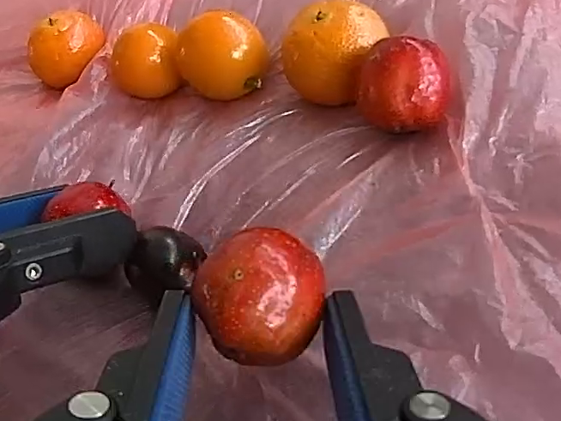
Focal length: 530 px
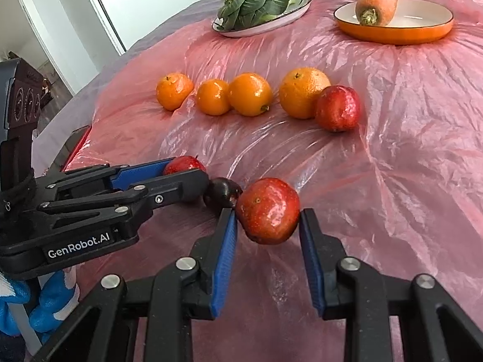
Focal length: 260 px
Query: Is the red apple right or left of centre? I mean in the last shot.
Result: right
